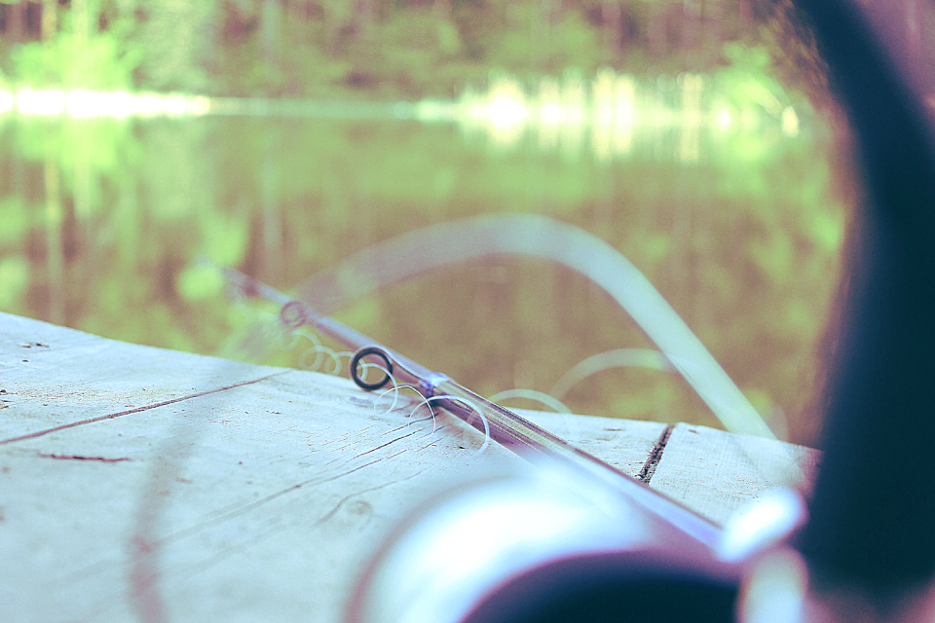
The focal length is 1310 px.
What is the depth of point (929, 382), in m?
0.20
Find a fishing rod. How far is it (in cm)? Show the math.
Position in the image: (493, 420)
Endpoints: (224, 272), (719, 540)
Span in pixels = sqrt((719 - 224)^2 + (540 - 272)^2) = 563 px
Physical span ≈ 13.0 cm
Distance from the camera = focal length * physical span / span in pixels = 1310 * 13.0 / 563 = 30.2 cm
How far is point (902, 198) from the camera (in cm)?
20.7
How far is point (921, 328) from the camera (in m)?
0.20
